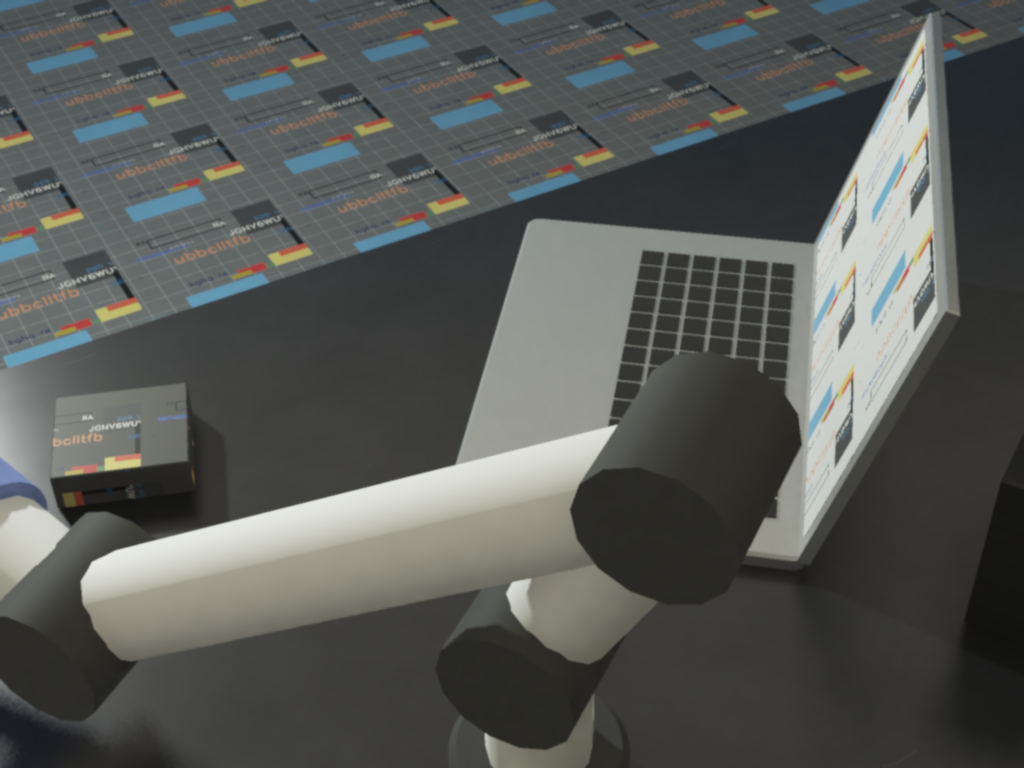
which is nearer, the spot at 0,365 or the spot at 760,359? The closer one is the spot at 760,359.
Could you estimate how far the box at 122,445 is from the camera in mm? The camera is 983 mm from the box at 122,445.
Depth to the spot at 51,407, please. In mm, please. That's 1052 mm.
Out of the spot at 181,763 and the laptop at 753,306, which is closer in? The spot at 181,763 is in front.
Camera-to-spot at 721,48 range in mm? Depth: 2843 mm.
